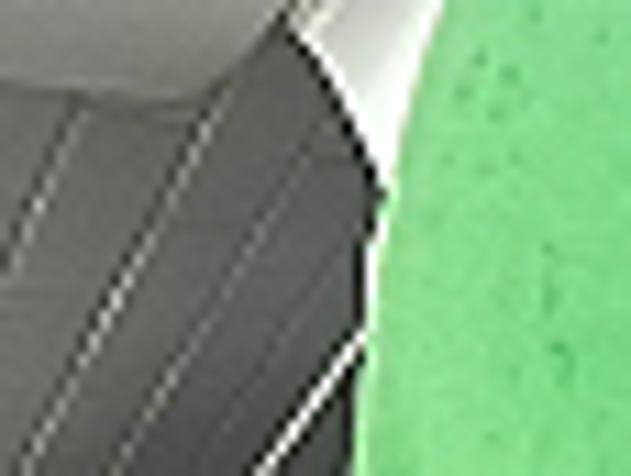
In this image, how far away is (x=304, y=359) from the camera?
0.911 m

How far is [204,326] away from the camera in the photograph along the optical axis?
2.712 ft

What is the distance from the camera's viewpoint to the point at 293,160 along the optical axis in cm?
73.6

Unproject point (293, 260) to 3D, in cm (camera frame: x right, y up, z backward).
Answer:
(-1.5, -1.9, -81.2)

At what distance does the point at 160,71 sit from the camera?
41.5 cm

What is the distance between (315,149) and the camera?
0.736 meters

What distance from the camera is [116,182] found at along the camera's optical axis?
693mm

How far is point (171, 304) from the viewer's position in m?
0.795

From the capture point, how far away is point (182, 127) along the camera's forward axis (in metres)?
0.679

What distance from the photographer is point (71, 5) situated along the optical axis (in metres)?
0.371

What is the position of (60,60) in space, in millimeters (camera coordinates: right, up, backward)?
(-92, 65, -398)

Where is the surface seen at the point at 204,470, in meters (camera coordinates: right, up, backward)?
(-0.106, -0.230, -0.974)
